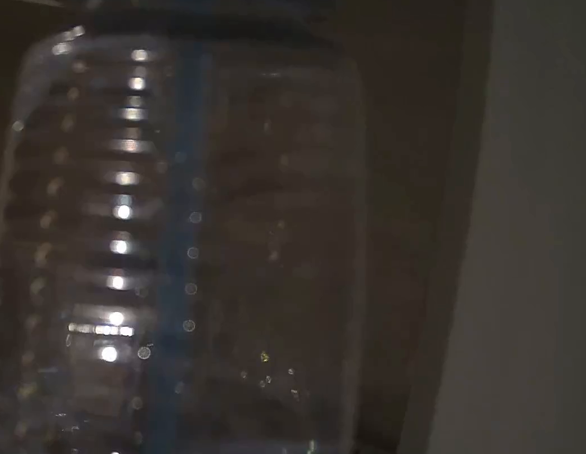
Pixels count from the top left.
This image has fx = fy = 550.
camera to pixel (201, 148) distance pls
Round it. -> 0.08m.
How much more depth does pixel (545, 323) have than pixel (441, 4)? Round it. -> 0.10m.
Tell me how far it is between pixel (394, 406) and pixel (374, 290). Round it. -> 0.06m.
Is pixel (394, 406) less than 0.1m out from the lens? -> No.
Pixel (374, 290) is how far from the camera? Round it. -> 0.28m.
